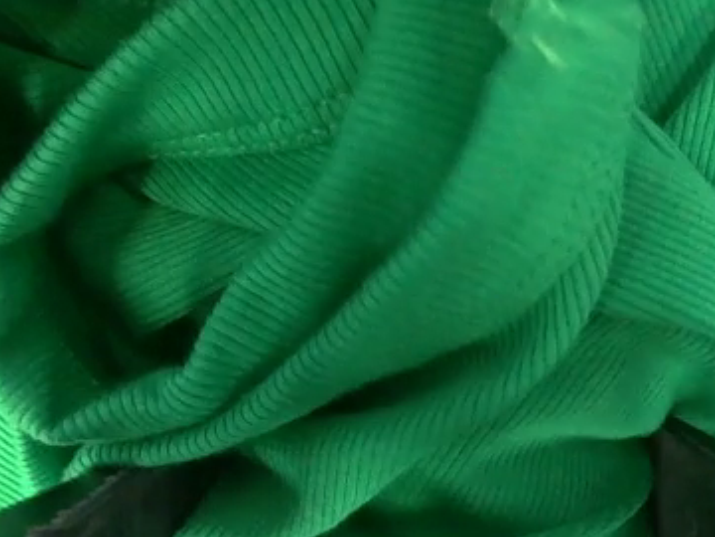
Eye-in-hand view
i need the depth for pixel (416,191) around 4.0 in
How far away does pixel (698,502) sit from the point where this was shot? around 4.3 in
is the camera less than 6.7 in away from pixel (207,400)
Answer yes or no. yes
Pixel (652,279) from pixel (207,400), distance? around 2.5 in
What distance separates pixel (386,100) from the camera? around 4.0 in
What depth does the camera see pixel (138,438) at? around 4.3 in
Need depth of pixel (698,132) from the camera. around 4.7 in
